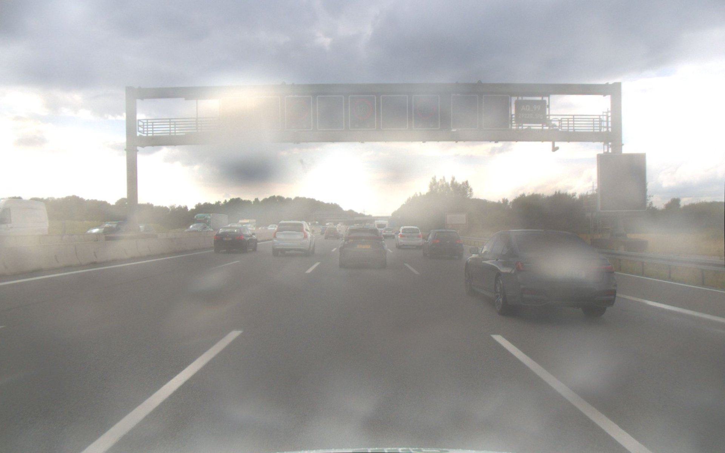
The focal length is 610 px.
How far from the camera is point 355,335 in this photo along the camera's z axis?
8.80m

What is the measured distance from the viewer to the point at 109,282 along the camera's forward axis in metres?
16.5

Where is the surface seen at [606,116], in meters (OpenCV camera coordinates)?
(13.33, -5.68, 34.15)

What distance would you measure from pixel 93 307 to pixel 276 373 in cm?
677

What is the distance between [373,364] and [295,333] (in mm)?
2400

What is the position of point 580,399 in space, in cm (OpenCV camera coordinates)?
(199, 158, 569)

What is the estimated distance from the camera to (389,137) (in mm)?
33574

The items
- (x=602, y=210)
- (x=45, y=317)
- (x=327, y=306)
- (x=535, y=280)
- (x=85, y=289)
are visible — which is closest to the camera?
(x=535, y=280)

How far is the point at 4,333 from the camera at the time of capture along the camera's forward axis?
8.60m

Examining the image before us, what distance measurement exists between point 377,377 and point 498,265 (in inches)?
147

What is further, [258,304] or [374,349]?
[258,304]

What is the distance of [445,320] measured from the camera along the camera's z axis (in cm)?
1054

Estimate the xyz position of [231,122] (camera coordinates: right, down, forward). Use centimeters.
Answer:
(-749, -525, 3336)

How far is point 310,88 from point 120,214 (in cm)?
1221

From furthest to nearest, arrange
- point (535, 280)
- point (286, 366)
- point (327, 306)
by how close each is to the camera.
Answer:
point (327, 306)
point (535, 280)
point (286, 366)

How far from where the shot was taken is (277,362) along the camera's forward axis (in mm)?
7085

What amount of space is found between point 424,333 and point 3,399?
18.0ft

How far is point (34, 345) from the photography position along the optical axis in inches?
306

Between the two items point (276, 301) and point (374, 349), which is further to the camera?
point (276, 301)

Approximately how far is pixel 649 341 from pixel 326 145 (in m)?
26.0

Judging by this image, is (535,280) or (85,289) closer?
(535,280)

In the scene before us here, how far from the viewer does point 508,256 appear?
9.46m

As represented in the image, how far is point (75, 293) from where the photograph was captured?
13.9 m
